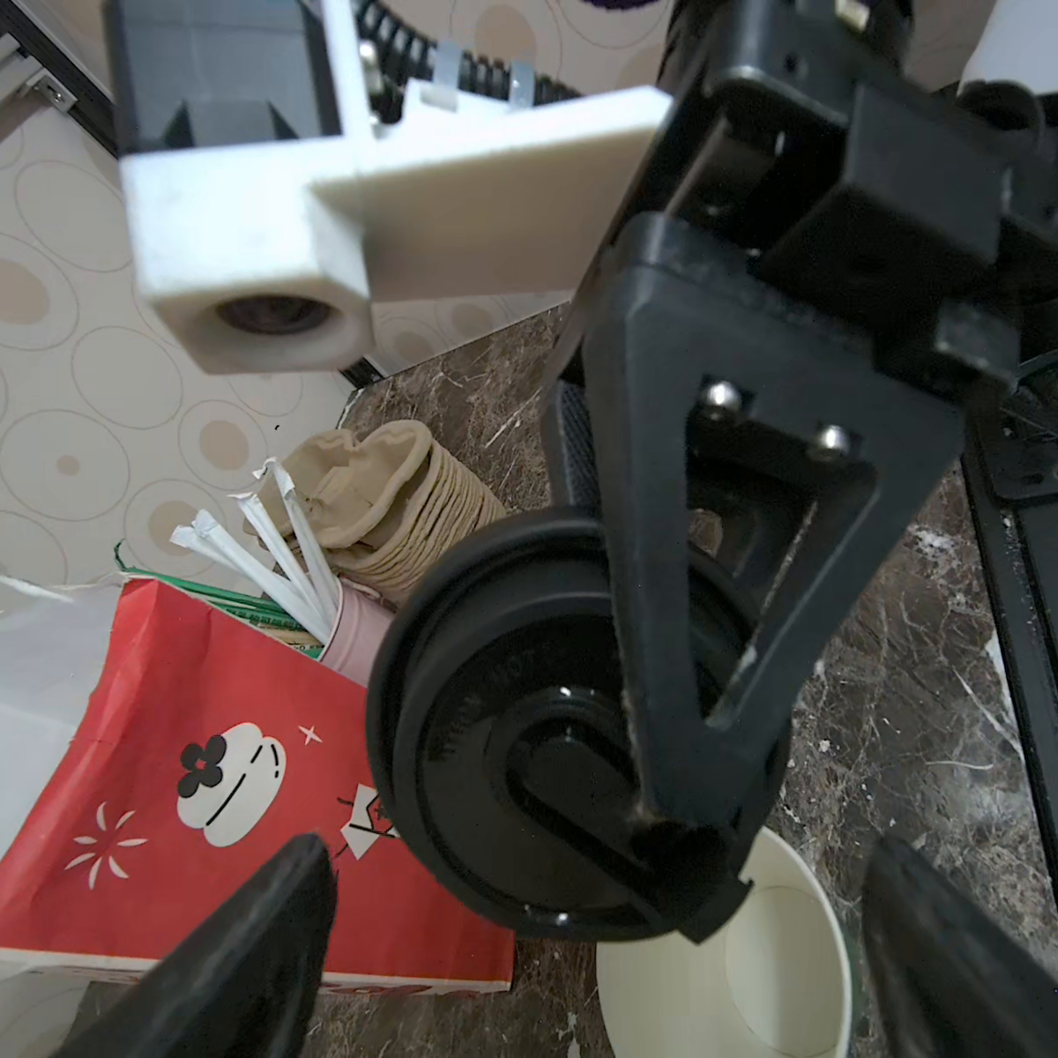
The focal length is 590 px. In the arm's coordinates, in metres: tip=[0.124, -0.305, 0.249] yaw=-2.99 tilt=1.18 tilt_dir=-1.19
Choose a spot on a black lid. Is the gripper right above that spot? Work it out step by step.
Black lid: at (547, 733)
Going straight down, the gripper lands at: (674, 890)
Offset right in the image ≈ -0.009 m
Offset up in the image ≈ 0.021 m
Image right, in the arm's axes = (cos(yaw), sin(yaw)) = (cos(-2.99), sin(-2.99)) = (-0.989, -0.151)
Image up, in the arm's axes = (-sin(yaw), cos(yaw)) = (0.151, -0.989)
Move = offset right · image right + offset up · image up = -0.009 · (-0.989, -0.151) + 0.021 · (0.151, -0.989) = (0.012, -0.019) m
Goal = tip + move = (0.124, -0.305) + (0.012, -0.019) = (0.136, -0.324) m
Distance to move = √(0.012² + (-0.019)²) = 0.022 m
Lined up (within 0.02 m)? 0.022 ≥ 0.02, so no
